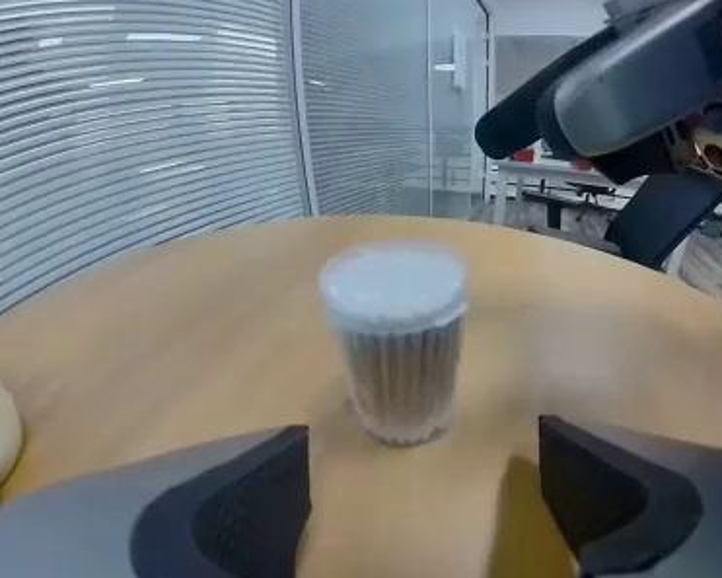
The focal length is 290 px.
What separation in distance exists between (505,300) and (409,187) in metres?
1.577

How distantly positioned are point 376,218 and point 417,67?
1.537 metres

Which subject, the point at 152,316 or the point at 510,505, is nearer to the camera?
the point at 510,505

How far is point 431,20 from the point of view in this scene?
140.9cm

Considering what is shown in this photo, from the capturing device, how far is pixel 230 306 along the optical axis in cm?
27.6

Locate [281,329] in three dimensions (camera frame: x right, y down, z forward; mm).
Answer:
(-63, 32, 233)

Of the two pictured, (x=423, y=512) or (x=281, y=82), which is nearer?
(x=423, y=512)

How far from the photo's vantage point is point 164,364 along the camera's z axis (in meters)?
0.211

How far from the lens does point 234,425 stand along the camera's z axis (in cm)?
15.8

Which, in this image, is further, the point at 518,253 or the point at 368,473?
the point at 518,253

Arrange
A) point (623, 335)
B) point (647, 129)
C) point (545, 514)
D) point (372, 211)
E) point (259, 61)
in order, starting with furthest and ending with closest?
point (372, 211), point (259, 61), point (623, 335), point (545, 514), point (647, 129)

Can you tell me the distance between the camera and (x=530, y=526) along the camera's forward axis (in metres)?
0.086

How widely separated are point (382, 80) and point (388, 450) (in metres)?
1.507

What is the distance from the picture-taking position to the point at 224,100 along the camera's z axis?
2.258ft

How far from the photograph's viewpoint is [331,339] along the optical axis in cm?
21.5

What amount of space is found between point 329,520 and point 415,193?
5.966ft

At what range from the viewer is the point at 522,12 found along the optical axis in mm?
2241

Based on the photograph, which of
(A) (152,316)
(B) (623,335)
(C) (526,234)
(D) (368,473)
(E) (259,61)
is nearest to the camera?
(D) (368,473)

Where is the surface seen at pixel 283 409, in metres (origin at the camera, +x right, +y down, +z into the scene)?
(-0.046, 0.068, 0.164)

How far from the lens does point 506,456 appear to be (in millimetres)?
115

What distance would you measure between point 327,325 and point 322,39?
1.117 meters

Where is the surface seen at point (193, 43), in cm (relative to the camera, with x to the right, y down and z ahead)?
(-44.5, -58.5, 56.6)

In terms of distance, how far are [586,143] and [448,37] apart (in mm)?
2483
